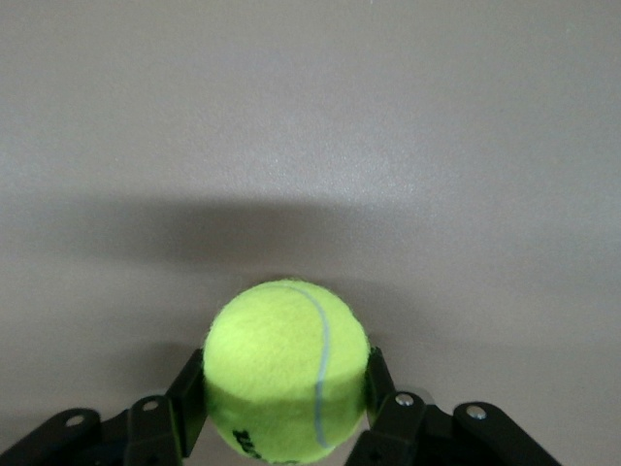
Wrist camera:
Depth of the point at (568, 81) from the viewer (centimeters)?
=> 17.7 cm
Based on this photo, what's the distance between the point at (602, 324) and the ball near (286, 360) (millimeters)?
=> 163 mm
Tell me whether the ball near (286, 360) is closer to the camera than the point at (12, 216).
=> yep
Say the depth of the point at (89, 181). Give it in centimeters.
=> 17.0 cm
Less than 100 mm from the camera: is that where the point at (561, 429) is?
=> nope
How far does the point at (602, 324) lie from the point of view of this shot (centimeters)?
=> 18.4 cm
